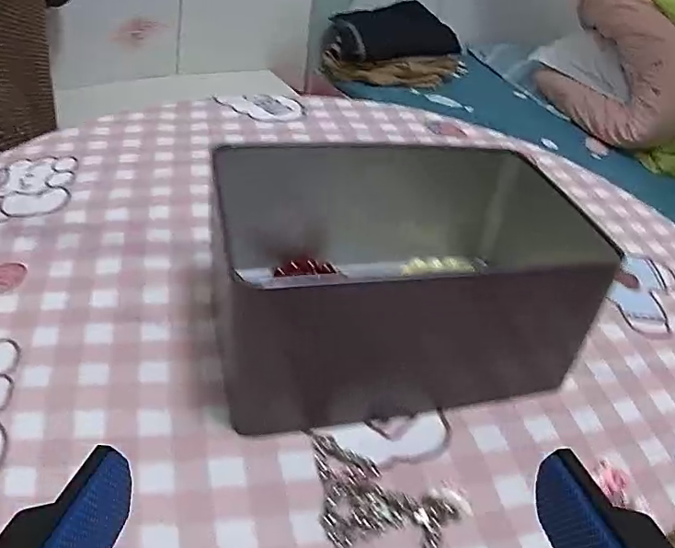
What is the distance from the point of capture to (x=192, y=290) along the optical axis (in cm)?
25.1

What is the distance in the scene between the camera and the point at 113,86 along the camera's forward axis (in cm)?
134.1

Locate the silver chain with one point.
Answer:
[384, 505]

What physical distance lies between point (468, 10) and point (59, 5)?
1.212 meters

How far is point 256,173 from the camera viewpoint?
231 mm

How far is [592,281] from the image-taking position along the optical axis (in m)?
0.188

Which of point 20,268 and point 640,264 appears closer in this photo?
point 20,268

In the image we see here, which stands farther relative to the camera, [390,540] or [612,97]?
[612,97]

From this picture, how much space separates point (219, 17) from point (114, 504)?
4.944ft

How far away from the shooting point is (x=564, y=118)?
1423 mm

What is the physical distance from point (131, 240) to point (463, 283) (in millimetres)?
179

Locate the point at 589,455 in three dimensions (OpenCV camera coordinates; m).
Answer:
(0.100, 0.071, 0.199)

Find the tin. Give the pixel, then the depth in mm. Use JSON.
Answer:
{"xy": [407, 344], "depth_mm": 181}

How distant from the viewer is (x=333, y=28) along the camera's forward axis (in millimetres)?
1425

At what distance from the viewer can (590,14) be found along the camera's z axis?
1.370 m

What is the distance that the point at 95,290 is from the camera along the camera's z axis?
243mm

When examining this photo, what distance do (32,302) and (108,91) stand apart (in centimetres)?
126.9

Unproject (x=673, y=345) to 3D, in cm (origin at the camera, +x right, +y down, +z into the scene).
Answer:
(17.8, 3.6, 26.0)

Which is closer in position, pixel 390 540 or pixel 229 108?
pixel 390 540
